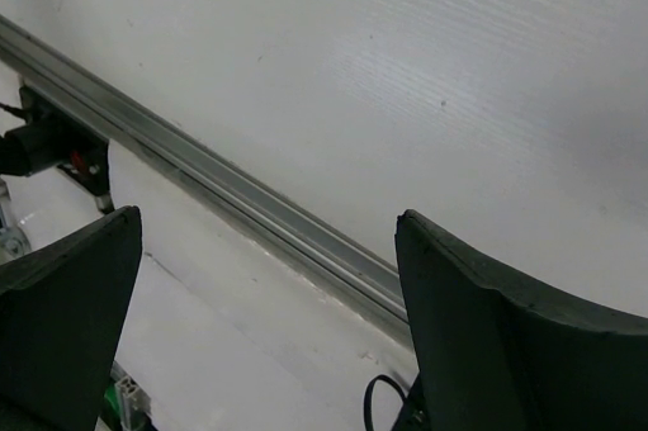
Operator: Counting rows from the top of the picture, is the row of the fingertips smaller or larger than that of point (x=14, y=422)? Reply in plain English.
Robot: The row number is smaller for the fingertips.
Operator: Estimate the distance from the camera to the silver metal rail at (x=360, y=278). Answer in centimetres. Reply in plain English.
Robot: I'd say 40.6 cm.
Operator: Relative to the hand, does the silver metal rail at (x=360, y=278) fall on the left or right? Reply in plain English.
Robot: Should be right.
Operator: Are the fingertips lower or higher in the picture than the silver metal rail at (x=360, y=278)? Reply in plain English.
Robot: In the picture, the fingertips appear higher than the silver metal rail at (x=360, y=278).
